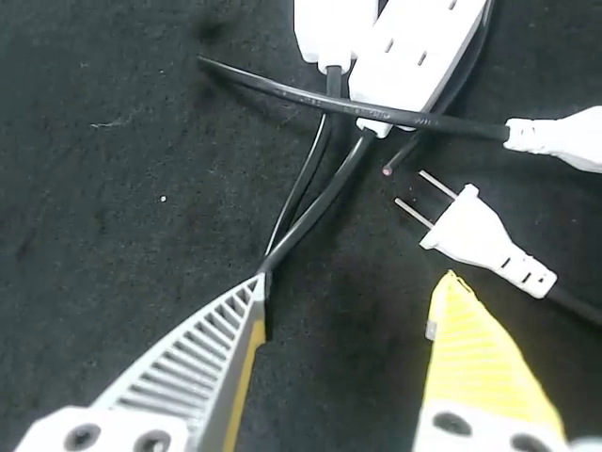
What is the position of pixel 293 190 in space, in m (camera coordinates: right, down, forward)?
(0.001, -0.011, 0.159)

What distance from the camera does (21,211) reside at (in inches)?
7.24

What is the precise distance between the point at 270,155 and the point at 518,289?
0.321ft

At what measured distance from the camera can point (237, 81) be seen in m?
0.18

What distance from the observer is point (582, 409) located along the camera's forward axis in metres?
0.13

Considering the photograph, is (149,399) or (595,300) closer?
(149,399)

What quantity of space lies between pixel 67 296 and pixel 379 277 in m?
0.12

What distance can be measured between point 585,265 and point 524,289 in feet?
0.07

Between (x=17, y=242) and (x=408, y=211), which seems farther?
(x=17, y=242)

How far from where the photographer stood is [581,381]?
0.13 metres

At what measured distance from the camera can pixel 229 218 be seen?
0.16 meters

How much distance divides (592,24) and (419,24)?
0.07 m

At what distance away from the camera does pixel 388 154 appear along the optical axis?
0.513 feet

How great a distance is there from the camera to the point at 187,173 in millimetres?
171

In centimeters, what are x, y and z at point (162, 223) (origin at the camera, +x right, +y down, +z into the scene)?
(-5.1, 0.1, 16.9)

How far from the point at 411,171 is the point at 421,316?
5.1cm

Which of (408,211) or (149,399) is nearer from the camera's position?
(149,399)

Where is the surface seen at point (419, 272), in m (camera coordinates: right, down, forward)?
(0.043, 0.018, 0.145)

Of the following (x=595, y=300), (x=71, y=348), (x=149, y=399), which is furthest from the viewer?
(x=71, y=348)

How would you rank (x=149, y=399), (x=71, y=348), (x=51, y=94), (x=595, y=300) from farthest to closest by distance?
(x=51, y=94) > (x=71, y=348) > (x=595, y=300) > (x=149, y=399)

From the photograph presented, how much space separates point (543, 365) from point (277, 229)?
9.6cm

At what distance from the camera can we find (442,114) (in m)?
0.15

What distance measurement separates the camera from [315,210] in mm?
150
